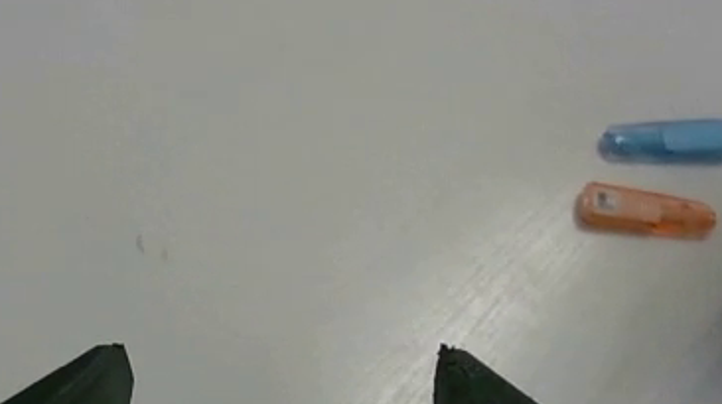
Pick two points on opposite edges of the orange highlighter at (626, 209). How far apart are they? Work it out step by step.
Physical span ≈ 8.8 cm
Endpoints: (576, 201), (714, 224)
Apparent span = √((714 − 576)² + (224 − 201)²) = 140 px
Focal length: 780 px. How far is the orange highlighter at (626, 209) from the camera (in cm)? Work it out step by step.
Depth = focal length × physical span ÷ apparent span = 780 × 8.8 ÷ 140 = 49.0 cm
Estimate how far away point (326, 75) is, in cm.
52.2
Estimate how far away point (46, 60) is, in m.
0.522
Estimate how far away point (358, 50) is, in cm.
52.9
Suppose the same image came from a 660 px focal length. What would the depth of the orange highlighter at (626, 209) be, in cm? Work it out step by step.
Depth = focal length × physical span ÷ apparent span = 660 × 8.8 ÷ 140 = 41.5 cm
